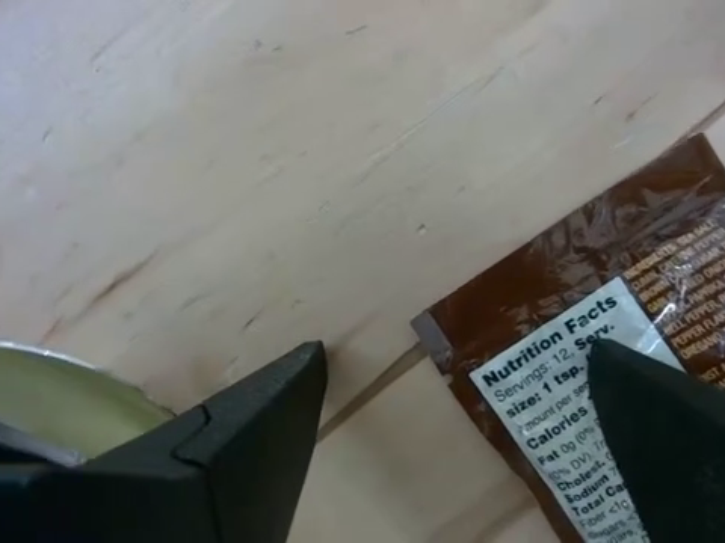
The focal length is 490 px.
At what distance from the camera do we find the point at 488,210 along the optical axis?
3.68 inches

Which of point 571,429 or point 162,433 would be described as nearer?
point 162,433

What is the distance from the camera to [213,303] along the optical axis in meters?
0.099

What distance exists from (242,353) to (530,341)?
5.7 cm

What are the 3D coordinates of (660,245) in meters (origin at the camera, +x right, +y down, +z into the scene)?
(0.059, -0.005, 0.090)

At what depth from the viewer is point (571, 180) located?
0.091 meters

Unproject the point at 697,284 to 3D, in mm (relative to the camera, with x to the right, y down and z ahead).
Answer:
(66, 3, 90)

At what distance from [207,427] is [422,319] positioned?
4.4 centimetres

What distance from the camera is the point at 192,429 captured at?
7.0 centimetres

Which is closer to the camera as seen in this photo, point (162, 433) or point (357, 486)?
point (162, 433)

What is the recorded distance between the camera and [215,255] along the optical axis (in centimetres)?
9.9

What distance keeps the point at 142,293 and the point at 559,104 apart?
8.9 centimetres

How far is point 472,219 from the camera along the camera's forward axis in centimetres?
9.4

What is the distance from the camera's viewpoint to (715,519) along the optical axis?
0.063 m

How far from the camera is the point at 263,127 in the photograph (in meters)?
0.096

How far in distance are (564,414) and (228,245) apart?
0.075 meters

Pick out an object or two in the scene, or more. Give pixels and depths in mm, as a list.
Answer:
- flat brown foil spice packet (636, 332): 92 mm
